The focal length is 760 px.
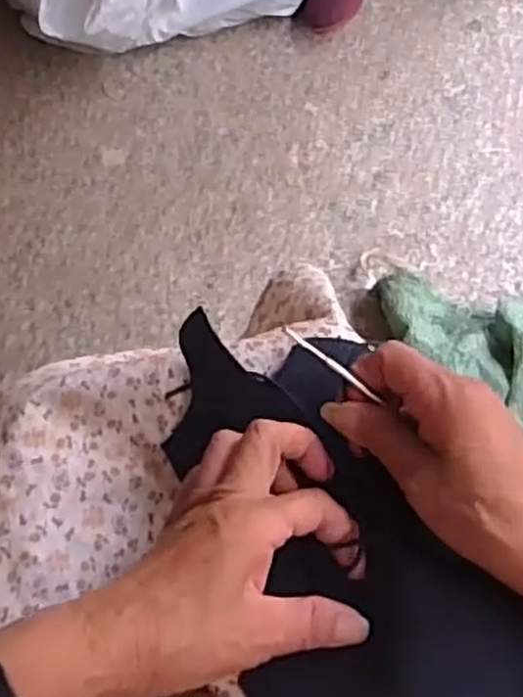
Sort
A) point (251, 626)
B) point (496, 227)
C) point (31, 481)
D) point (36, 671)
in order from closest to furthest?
point (36, 671), point (251, 626), point (31, 481), point (496, 227)

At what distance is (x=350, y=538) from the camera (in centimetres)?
37.9

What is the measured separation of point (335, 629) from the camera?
0.360 m

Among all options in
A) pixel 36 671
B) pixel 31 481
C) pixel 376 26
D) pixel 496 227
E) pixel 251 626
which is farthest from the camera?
pixel 376 26

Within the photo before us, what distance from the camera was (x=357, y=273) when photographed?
91.6 centimetres

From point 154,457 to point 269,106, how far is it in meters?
0.711

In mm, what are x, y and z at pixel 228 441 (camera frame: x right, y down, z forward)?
(-16, 45, 391)

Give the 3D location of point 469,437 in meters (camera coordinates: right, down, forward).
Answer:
(0.092, 0.038, 0.336)

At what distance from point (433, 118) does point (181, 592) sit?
33.08 inches

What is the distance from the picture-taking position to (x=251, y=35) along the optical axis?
1.086 meters

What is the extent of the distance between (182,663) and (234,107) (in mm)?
849

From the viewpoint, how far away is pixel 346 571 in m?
0.379

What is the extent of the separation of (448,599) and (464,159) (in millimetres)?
755

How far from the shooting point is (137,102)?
41.03 inches

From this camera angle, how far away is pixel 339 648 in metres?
0.363

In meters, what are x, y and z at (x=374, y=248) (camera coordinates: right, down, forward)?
(0.141, -0.127, 0.932)

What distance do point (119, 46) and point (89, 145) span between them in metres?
0.141

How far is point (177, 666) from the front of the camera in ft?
1.052

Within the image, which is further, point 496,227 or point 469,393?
point 496,227

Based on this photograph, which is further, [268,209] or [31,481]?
[268,209]

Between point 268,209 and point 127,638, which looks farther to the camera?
point 268,209

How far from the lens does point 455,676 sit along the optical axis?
337mm

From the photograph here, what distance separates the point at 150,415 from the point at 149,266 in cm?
52.7
